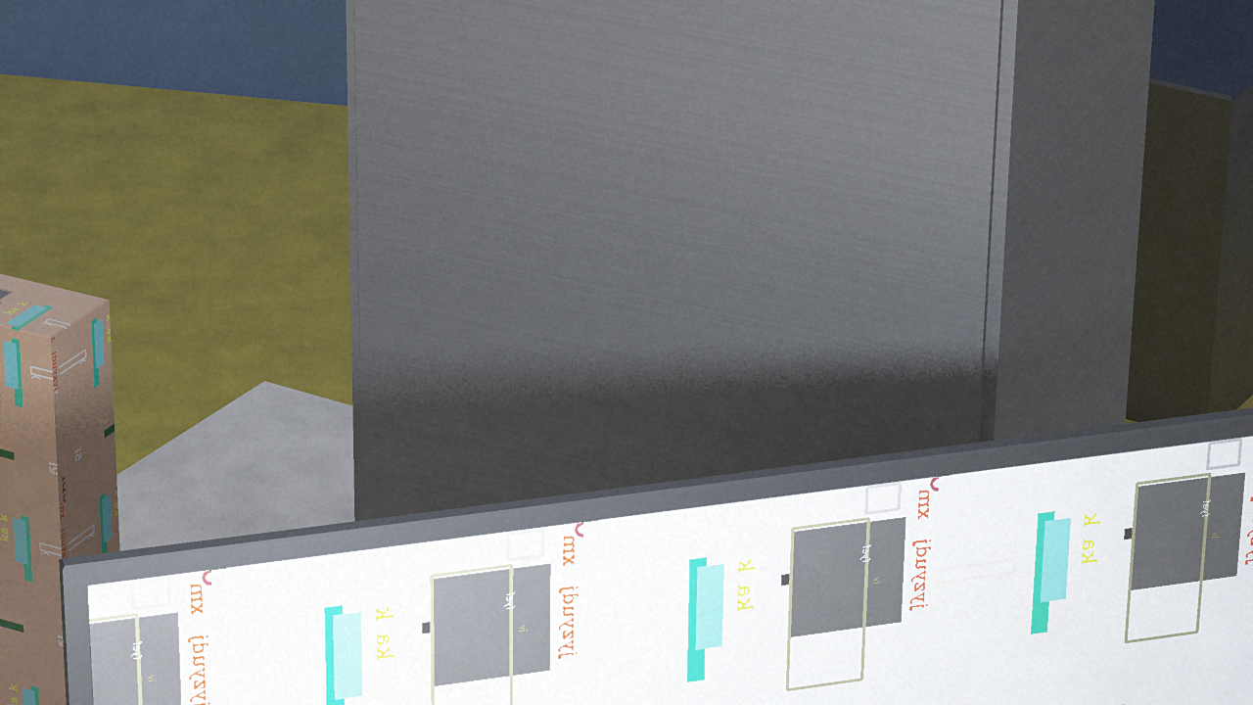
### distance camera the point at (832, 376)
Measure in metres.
2.01 m

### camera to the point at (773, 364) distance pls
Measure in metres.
2.02 m

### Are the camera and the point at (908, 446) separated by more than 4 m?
no

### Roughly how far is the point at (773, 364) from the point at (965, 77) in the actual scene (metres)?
0.19 m

